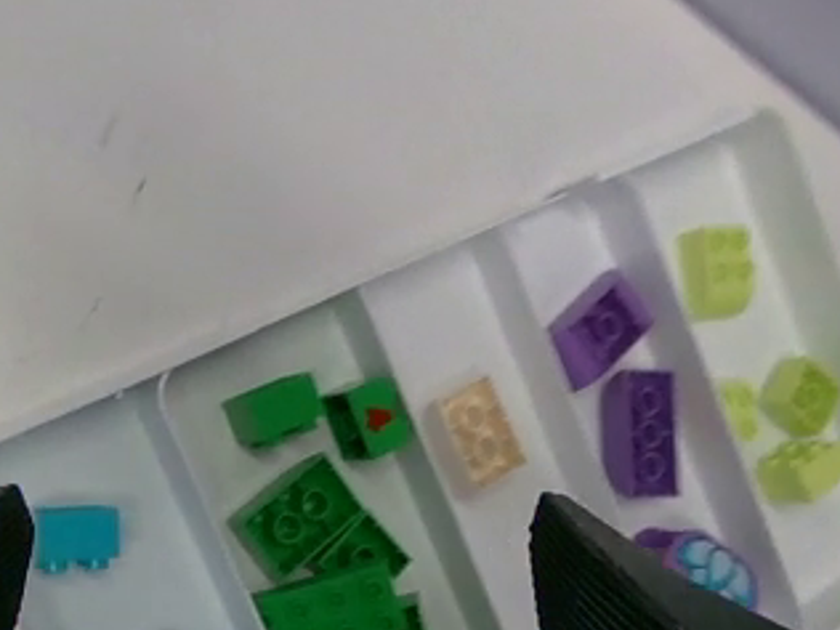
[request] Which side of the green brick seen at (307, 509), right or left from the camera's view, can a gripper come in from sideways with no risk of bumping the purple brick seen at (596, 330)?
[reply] left
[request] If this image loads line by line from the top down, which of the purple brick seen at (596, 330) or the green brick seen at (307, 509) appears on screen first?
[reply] the purple brick
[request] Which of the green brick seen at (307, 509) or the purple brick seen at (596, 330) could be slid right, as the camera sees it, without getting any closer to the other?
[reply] the purple brick
